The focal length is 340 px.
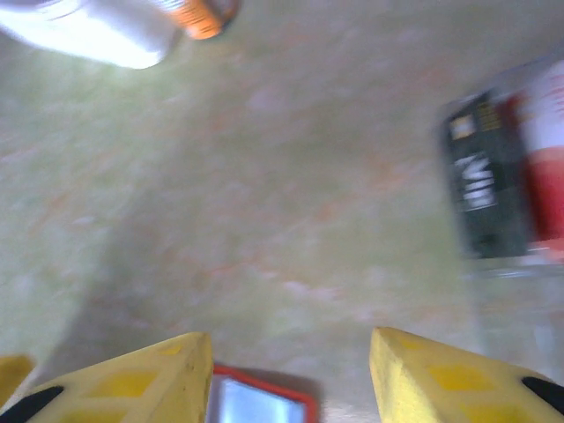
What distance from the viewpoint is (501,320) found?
20.1 cm

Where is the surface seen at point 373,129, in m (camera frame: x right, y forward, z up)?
(0.063, 0.242, 0.058)

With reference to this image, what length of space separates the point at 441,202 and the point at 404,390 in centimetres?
17.6

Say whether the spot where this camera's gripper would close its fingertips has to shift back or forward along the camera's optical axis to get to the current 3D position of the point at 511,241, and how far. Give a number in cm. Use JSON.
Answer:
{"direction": "forward", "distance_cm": 8.0}

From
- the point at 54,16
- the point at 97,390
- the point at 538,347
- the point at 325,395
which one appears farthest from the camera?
the point at 54,16

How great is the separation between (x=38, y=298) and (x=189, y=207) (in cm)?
21.3

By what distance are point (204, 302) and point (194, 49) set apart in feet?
0.738

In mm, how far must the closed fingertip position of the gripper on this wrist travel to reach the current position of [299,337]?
165

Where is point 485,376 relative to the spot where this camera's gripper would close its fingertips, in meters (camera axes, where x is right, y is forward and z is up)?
(0.037, -0.027, 0.004)

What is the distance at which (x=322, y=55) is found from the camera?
0.262m

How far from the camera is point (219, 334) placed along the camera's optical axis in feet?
0.896

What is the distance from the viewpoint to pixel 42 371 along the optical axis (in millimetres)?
347

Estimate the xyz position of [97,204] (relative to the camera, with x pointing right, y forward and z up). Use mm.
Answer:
(-186, 339, 7)

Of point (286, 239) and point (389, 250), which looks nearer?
point (389, 250)

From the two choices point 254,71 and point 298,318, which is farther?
point 254,71

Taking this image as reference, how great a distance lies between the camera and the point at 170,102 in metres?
0.316

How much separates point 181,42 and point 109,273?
0.746 ft

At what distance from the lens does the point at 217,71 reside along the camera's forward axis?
29.8 cm

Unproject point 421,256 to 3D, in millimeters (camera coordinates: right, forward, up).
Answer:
(89, 222, -29)

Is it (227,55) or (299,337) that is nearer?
(299,337)

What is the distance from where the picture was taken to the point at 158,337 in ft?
0.969

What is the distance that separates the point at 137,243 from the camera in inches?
12.38

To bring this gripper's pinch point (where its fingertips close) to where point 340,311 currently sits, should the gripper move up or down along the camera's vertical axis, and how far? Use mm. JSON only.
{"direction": "down", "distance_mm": 33}

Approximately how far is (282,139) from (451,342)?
182 mm

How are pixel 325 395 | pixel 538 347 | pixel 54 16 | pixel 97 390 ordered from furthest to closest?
pixel 54 16 > pixel 325 395 > pixel 538 347 > pixel 97 390

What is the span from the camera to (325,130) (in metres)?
0.255

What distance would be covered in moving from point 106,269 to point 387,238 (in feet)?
0.855
